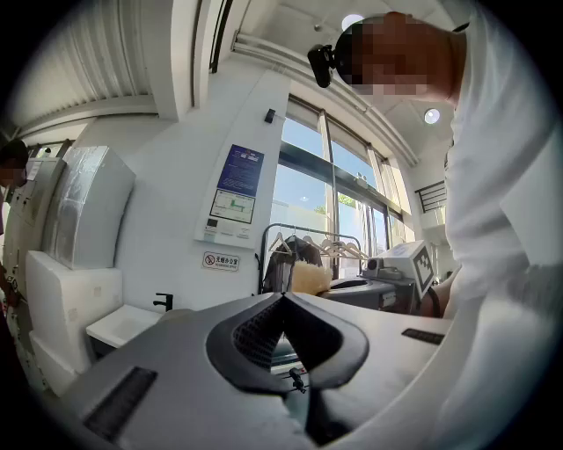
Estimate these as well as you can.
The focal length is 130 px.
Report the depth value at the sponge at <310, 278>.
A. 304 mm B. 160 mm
B. 160 mm
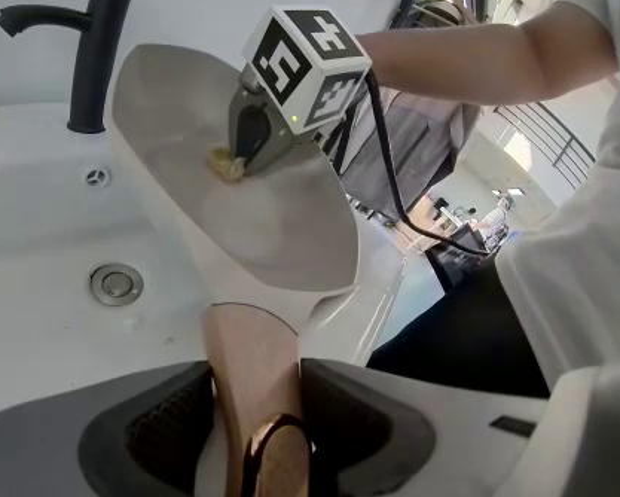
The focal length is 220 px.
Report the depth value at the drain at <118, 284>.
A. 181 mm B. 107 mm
A. 181 mm
